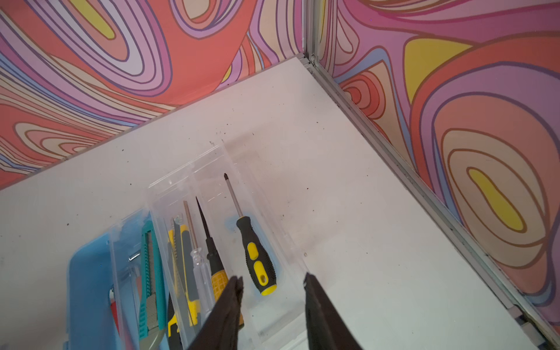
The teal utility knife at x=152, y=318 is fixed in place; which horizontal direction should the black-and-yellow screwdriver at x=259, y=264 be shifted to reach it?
left
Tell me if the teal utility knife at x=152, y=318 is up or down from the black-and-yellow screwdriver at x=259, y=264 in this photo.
down
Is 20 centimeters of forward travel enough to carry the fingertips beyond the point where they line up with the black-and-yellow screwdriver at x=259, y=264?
yep
